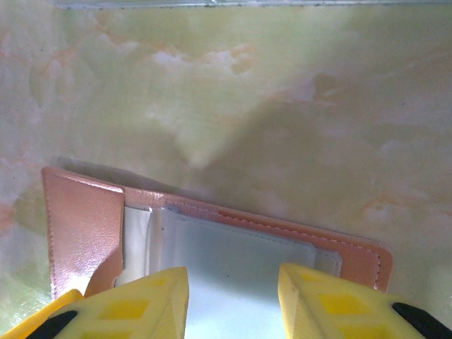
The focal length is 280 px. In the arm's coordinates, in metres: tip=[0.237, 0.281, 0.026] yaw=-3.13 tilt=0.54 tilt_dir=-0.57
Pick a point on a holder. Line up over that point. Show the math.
Holder: pixel (212, 247)
Going straight down, the gripper lands at: (247, 262)
Error right in the image ≈ -0.014 m
Error up in the image ≈ 0.004 m
Image right, in the arm's axes = (cos(yaw), sin(yaw)) = (cos(-3.13), sin(-3.13)) = (-1.000, -0.012)
Image up, in the arm's axes = (-sin(yaw), cos(yaw)) = (0.012, -1.000)
Move = error right × image right + error up × image up = -0.014 × (-1.000, -0.012) + 0.004 × (0.012, -1.000) = (0.014, -0.004) m
Target = tip + move = (0.237, 0.281) + (0.014, -0.004) = (0.251, 0.277) m
Length of the move = √(0.014² + (-0.004)²) = 0.015 m
Lined up to begin with (within 0.02 m)? 0.015 < 0.02, so yes
